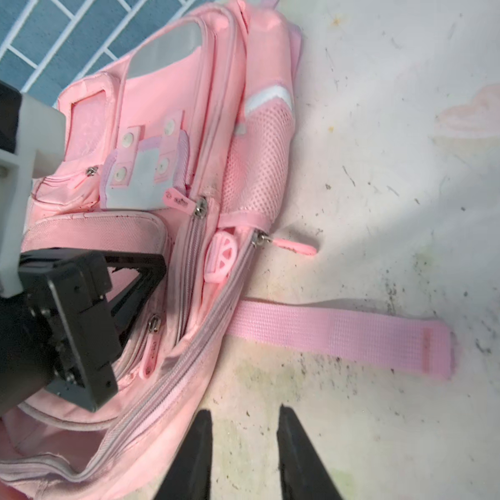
**How far do the fingertips need to slide left or right to match up with the pale pink fabric backpack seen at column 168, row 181 in inches?**
2.1 inches left.

**What's the approach distance from the fingertips to the pale pink fabric backpack in inches?**
5.9 inches.

**Up or down from the gripper's aim in the wrist cam: how far to the pale pink fabric backpack in inches?**
1.7 inches up.

